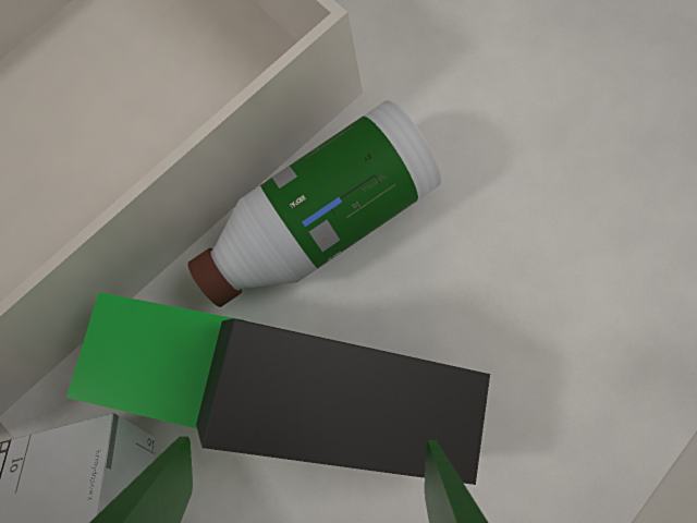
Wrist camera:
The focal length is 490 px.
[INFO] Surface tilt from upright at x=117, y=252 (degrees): 0
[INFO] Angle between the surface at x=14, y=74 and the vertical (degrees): 90
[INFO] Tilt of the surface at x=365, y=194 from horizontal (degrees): 39
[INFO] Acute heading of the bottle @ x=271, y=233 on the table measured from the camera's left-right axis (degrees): 33
